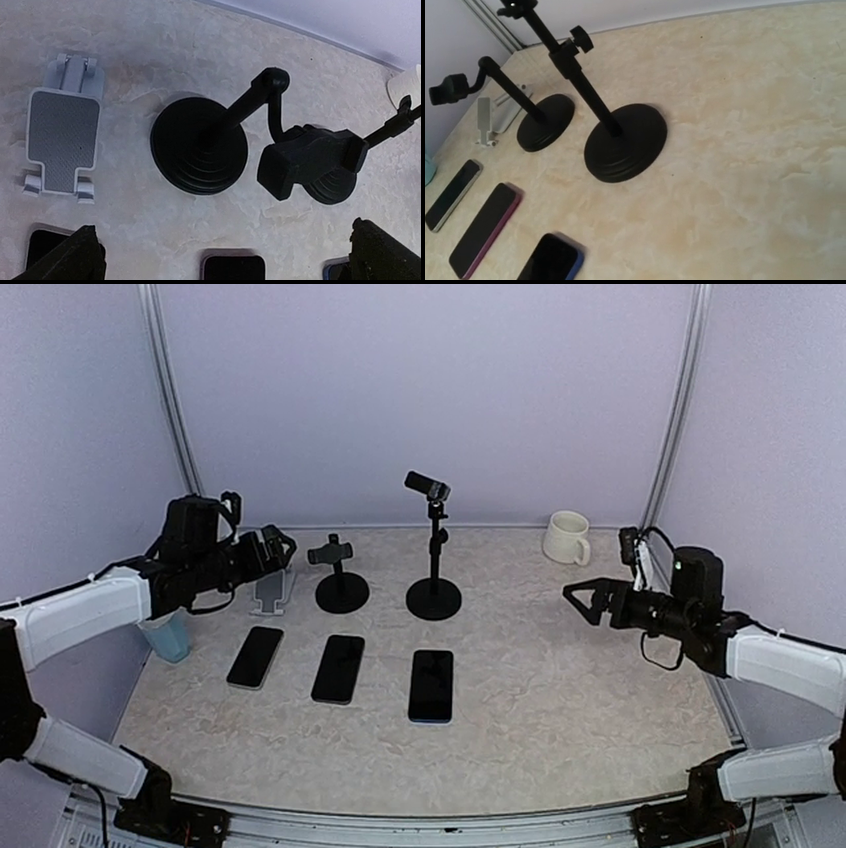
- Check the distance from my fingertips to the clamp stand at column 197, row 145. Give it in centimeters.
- The clamp stand at column 197, row 145 is 21.9 cm away.
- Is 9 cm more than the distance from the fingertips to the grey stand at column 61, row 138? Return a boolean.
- false
